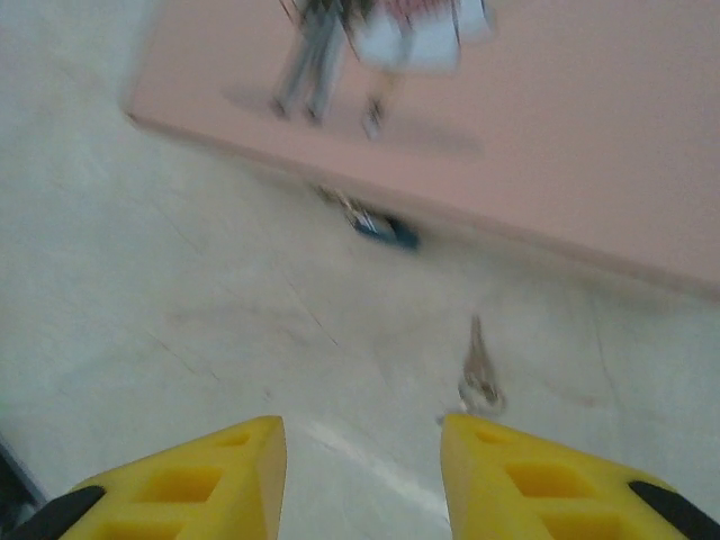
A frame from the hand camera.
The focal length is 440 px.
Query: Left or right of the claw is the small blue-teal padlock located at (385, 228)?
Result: right
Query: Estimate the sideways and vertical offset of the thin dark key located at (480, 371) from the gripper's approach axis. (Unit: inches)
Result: right: 2.1 in / down: 2.1 in
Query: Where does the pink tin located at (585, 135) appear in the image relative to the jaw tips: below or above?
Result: above
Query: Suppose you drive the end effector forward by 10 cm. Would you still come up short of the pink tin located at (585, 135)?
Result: no
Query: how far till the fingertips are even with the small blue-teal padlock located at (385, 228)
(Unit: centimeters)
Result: 9.9 cm
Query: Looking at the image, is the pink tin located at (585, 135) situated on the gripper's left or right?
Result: right
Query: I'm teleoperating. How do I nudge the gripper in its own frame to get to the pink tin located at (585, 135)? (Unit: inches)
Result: right: 2.2 in / up: 2.2 in / forward: 1.8 in
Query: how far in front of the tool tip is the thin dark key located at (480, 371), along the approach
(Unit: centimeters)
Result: 8.8 cm
